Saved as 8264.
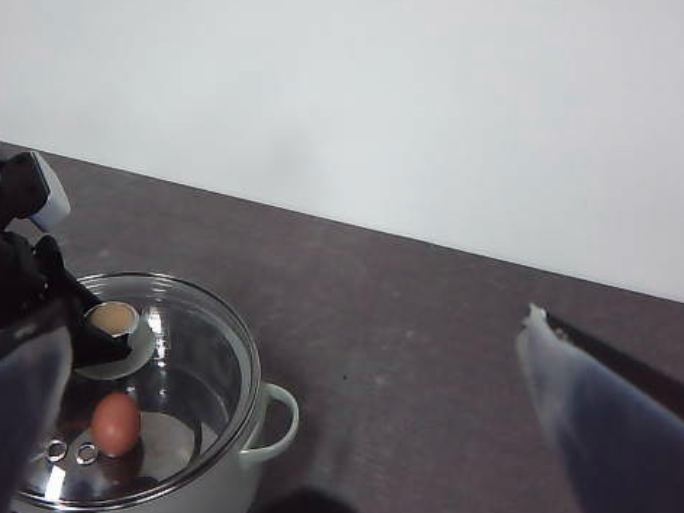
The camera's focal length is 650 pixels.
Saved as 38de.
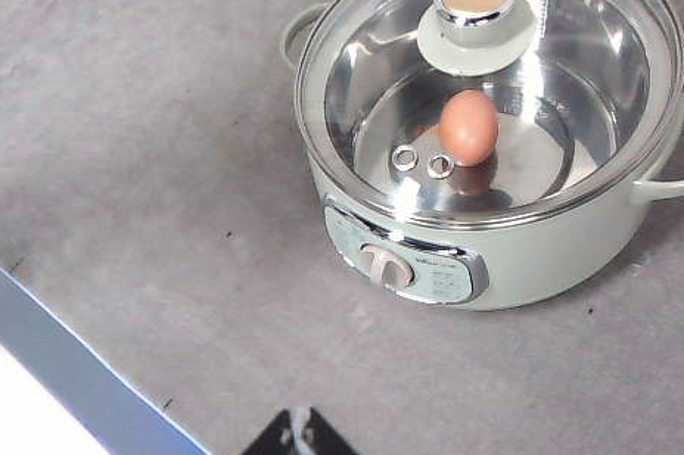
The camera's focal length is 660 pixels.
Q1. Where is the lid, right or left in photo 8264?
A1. left

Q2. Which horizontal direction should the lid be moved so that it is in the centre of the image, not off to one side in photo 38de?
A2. left

